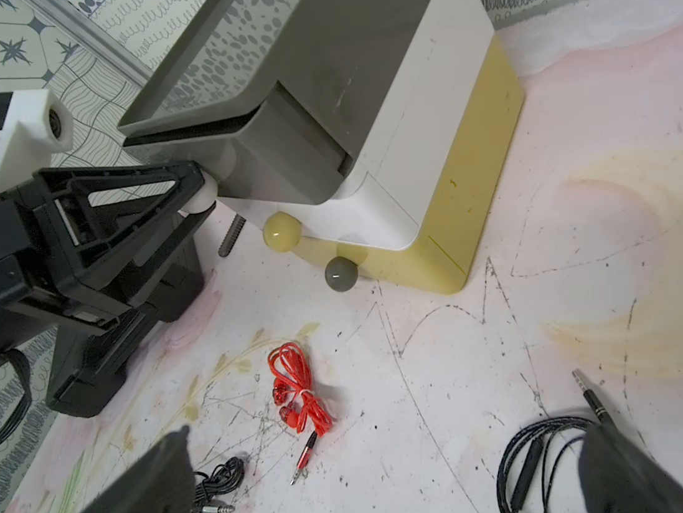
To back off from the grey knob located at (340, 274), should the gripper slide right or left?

right

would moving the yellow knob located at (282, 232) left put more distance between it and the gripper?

Yes

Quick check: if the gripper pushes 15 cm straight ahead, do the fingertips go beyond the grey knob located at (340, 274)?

No

